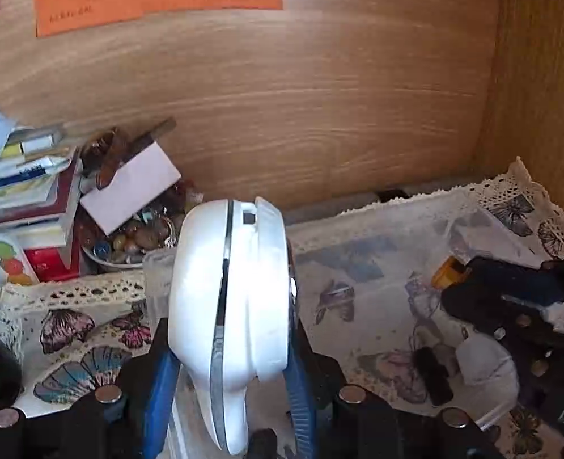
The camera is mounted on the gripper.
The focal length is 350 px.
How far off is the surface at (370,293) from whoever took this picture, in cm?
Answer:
about 27.3 centimeters
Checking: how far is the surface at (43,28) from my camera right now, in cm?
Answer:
about 19.1 centimeters
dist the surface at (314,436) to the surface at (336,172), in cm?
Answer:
about 34.3 centimeters
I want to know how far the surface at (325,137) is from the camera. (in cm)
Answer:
about 35.8 centimeters
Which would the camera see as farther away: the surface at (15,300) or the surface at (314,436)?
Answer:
the surface at (15,300)
